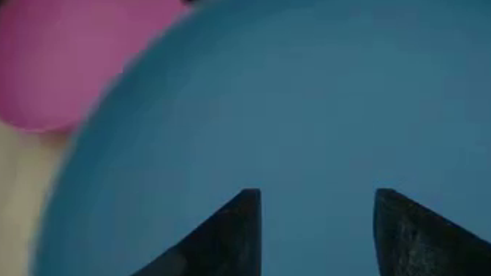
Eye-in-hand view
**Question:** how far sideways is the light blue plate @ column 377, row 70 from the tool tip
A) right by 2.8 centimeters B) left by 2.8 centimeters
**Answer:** A

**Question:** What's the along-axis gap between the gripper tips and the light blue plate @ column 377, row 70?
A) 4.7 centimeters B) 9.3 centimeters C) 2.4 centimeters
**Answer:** B

